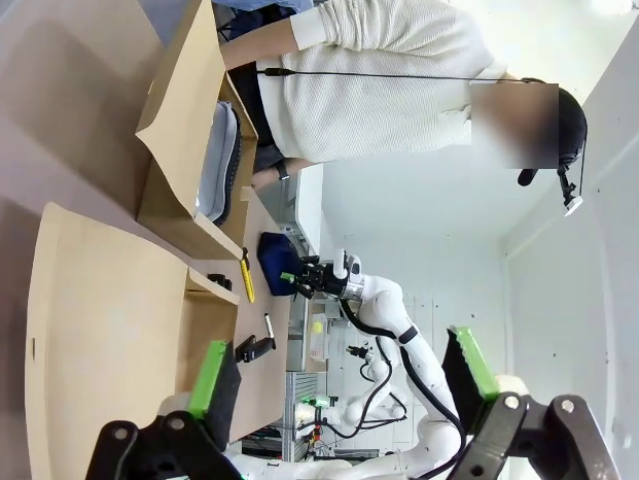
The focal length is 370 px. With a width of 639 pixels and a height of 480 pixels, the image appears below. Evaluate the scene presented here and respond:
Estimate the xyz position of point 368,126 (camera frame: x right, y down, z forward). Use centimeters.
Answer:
(11.8, -27.3, 86.2)

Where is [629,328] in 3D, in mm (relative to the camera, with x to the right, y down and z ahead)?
(2213, 616, 1950)

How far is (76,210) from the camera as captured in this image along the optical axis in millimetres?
330

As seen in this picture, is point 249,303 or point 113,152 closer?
point 113,152

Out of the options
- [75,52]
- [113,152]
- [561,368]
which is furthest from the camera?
[561,368]

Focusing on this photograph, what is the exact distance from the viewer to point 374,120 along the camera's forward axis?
85.0 cm

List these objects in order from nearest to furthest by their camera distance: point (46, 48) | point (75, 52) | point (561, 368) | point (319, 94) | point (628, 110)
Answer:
1. point (46, 48)
2. point (75, 52)
3. point (319, 94)
4. point (628, 110)
5. point (561, 368)

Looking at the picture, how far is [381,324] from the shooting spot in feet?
3.246

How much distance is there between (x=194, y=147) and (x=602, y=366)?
313.7cm

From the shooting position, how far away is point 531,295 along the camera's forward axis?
11.830 feet

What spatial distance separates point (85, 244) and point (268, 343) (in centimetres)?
66.0

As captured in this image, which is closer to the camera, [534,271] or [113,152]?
[113,152]

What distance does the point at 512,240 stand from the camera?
4193 mm

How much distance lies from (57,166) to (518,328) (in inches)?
176.39

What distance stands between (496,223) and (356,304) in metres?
3.635

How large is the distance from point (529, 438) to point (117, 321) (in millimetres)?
314

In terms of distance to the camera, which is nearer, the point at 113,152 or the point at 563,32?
the point at 113,152

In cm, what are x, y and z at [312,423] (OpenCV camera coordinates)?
(-4.4, 107.7, 201.0)

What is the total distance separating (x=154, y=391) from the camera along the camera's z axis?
325mm

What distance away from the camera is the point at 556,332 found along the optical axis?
2.985 meters

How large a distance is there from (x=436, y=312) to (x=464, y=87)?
3680 millimetres

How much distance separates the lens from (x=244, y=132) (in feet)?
2.120

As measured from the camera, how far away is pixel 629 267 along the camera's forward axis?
2039 mm
